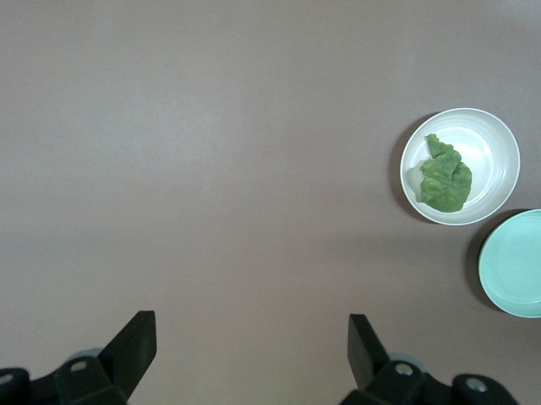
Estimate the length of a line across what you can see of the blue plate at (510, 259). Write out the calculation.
Actual size ≈ 17.2 cm
Edge pixels: (510, 218), (510, 313)
Size in the image = 313 - 218 = 95 px
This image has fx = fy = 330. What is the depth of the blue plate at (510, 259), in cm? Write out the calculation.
Depth = focal length · actual size / size in the image = 330 · 17.2 / 95 = 59.7 cm
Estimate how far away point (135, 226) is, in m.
0.612
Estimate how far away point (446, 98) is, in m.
0.558
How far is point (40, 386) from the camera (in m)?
0.106
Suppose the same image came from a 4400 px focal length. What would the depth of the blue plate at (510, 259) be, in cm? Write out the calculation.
Depth = focal length · actual size / size in the image = 4400 · 17.2 / 95 = 796.6 cm
